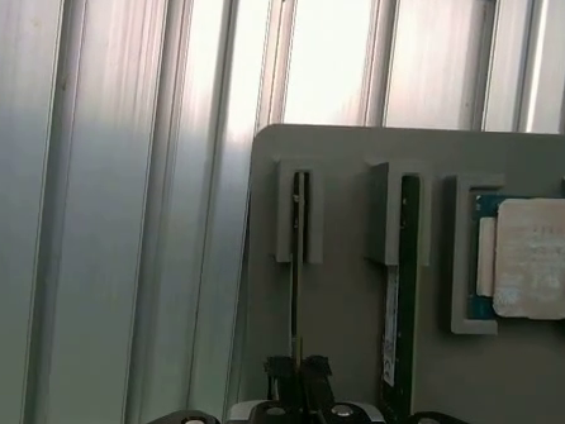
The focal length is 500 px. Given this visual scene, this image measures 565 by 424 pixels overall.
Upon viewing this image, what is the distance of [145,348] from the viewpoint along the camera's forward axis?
7.62 inches

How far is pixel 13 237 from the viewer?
0.19 metres

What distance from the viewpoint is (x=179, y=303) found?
0.19 m

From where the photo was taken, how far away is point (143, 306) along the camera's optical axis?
193 millimetres

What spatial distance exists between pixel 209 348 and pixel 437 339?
8.8cm

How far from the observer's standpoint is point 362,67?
198 millimetres

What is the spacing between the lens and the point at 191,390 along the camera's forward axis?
19.5cm

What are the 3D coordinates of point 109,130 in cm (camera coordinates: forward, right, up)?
(19.2, -6.7, 3.2)

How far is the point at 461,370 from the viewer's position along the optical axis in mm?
193

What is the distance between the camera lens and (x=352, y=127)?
0.626 feet

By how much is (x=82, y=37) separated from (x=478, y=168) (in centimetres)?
16.1

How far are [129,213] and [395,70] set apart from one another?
0.12m

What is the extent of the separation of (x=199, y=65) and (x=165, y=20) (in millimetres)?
22

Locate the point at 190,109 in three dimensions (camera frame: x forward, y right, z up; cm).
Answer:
(19.4, -3.6, 4.0)

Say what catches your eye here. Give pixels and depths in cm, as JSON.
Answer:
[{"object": "processor chip", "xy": [547, 257], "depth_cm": 18.2}, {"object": "ram", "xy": [297, 265], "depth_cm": 16.9}]
